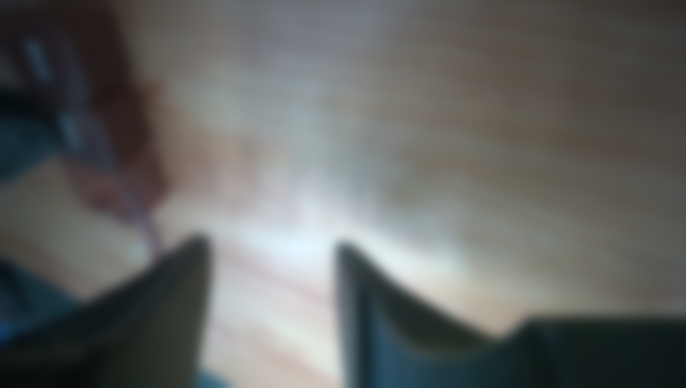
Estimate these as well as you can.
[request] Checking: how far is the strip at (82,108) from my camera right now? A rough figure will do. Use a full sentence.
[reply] Along the camera's viewing axis, the strip at (82,108) is 16 cm out.
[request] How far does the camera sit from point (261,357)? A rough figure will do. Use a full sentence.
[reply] In camera coordinates, point (261,357) has a depth of 26 cm.
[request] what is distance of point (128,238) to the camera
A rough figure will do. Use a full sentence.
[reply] Looking through the camera, point (128,238) is about 25 cm away.
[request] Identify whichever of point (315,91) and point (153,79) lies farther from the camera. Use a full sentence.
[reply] Between point (315,91) and point (153,79), the object deeper in the scene is point (153,79).
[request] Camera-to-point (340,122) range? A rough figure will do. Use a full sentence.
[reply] Relative to the camera, point (340,122) sits at a depth of 14 cm.
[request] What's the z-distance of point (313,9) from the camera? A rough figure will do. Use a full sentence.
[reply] The camera depth at point (313,9) is 12 cm.
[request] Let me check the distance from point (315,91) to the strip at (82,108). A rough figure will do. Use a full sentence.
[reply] The distance of point (315,91) from the strip at (82,108) is about 8 cm.
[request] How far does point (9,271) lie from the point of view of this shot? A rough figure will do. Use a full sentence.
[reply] The camera sees point (9,271) at a depth of 40 cm.
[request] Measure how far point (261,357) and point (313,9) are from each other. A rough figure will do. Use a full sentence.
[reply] In the real scene, point (261,357) and point (313,9) are separated by 19 cm, point to point.
